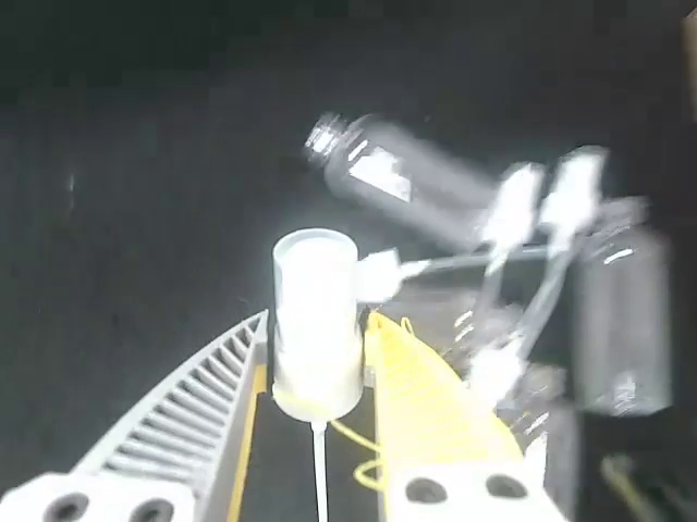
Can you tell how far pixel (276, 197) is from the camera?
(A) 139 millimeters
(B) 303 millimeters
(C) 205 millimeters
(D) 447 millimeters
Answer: (B)
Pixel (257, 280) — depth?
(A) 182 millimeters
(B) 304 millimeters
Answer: (B)
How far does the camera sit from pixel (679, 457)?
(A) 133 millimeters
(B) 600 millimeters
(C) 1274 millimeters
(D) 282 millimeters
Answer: (D)
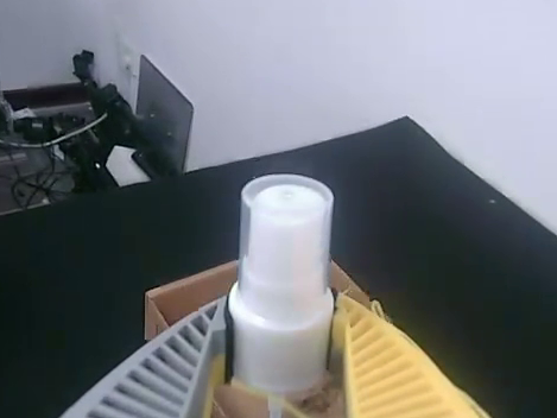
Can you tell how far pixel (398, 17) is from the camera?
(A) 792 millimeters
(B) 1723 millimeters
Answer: (A)
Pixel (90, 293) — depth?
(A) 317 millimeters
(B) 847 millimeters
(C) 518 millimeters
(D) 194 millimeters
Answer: (C)
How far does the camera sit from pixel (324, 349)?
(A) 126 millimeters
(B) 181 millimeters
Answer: (A)
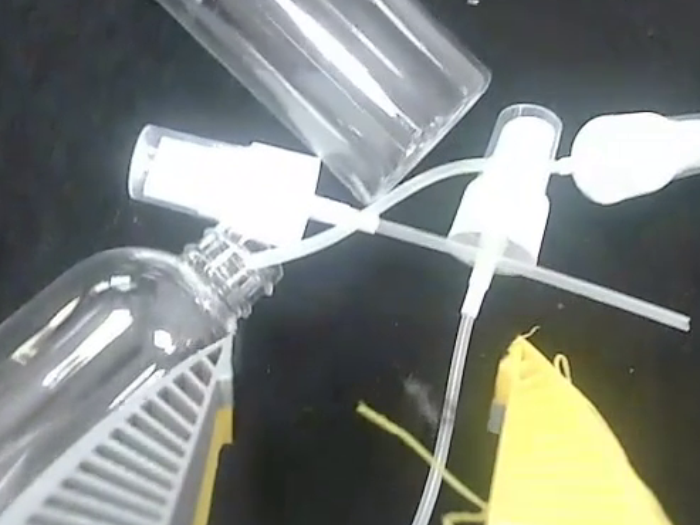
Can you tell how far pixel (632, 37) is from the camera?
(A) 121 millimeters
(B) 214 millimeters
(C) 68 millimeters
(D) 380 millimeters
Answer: (B)
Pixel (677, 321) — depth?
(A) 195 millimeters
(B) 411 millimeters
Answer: (A)
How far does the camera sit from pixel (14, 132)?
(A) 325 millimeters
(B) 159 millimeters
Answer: (B)
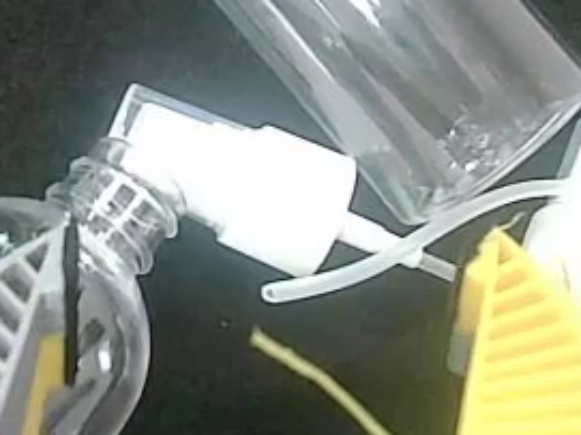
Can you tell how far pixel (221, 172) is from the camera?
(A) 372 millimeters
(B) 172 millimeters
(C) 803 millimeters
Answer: (B)
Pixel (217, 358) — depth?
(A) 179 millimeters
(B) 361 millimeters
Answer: (A)
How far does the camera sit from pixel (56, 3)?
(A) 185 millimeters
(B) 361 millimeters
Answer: (A)
